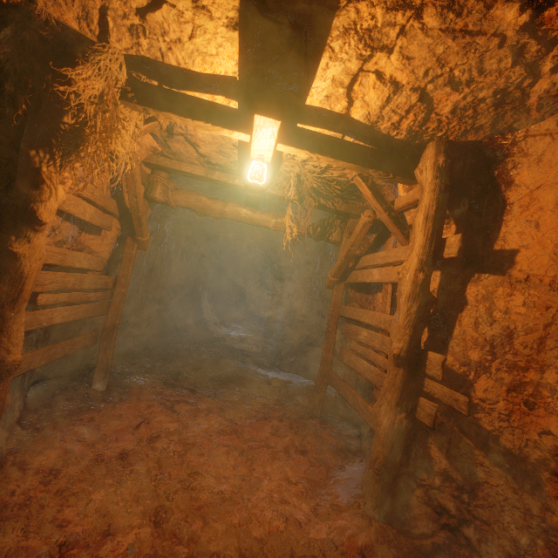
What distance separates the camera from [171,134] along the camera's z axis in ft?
14.4

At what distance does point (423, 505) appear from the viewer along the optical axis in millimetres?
2891

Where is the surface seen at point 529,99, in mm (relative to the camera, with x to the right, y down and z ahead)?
(2293, -1639, 2553)

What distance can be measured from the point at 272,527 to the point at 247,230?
9326 mm

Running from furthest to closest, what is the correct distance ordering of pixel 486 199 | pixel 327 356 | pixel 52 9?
pixel 327 356 → pixel 486 199 → pixel 52 9

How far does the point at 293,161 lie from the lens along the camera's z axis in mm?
4387

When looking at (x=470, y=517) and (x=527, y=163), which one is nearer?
(x=470, y=517)

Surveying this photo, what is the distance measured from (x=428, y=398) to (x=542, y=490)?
1.05 m

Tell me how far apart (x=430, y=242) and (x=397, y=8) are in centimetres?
210

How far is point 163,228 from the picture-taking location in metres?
8.05

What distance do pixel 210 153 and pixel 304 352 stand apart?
6259 mm

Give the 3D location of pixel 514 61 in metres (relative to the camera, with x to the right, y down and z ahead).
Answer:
(1.88, -1.74, 2.23)

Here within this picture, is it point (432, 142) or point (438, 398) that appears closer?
point (438, 398)

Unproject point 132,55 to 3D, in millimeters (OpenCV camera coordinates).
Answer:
(-1531, -2331, 2908)

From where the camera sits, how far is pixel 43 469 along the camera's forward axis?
2.93 m

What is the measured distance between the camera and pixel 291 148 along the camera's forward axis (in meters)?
3.37

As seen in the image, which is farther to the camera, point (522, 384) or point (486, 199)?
point (486, 199)

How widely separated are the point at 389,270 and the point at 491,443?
2310 mm

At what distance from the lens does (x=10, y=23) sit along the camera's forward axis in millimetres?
2424

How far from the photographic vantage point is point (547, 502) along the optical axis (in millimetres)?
2197

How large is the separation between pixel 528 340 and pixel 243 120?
12.0 ft

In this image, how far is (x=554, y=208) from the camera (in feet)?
8.51

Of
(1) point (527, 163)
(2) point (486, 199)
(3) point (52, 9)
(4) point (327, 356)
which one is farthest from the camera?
(4) point (327, 356)
